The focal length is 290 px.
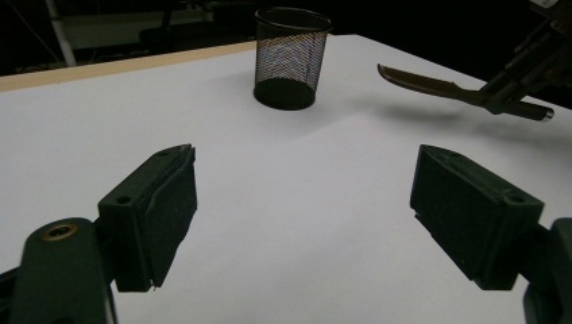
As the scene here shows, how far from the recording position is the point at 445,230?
8.9 cm

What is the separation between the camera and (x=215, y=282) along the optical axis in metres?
0.184

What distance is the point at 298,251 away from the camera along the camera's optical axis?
0.681ft

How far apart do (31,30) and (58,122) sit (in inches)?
58.35

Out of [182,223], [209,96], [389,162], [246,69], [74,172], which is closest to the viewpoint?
[182,223]

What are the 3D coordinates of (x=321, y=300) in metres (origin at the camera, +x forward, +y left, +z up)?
(0.183, -0.022, -0.086)

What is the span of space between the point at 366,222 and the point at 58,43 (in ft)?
5.776

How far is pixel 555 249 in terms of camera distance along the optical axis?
61mm

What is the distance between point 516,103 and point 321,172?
25.6 centimetres

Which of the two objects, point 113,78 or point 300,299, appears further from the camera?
point 113,78

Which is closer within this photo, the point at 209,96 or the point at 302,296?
the point at 302,296

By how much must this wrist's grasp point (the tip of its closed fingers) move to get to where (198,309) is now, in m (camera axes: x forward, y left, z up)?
(0.058, 0.060, -0.084)

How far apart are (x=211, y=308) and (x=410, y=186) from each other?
20.3cm

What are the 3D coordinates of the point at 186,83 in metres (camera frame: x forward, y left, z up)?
(0.392, 0.133, 0.106)

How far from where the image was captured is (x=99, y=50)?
1.450 meters

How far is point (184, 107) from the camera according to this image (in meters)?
0.342

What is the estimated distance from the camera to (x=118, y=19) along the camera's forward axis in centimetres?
141.1

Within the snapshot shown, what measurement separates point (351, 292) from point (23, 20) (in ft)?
5.794

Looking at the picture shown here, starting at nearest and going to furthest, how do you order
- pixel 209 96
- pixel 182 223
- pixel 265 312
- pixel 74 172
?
pixel 182 223
pixel 265 312
pixel 74 172
pixel 209 96

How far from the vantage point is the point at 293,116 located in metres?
0.354

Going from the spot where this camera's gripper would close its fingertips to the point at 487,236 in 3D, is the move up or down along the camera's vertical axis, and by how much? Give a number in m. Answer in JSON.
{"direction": "down", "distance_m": 0.017}

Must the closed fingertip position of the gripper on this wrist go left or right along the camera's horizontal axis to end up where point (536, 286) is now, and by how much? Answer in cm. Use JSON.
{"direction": "right", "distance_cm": 4.7}

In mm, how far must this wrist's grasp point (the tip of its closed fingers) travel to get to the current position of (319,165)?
177

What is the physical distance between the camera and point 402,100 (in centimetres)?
42.8

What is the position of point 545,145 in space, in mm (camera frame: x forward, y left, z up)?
(373, -334, 22)

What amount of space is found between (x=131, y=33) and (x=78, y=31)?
228 millimetres

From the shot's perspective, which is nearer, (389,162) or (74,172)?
(74,172)
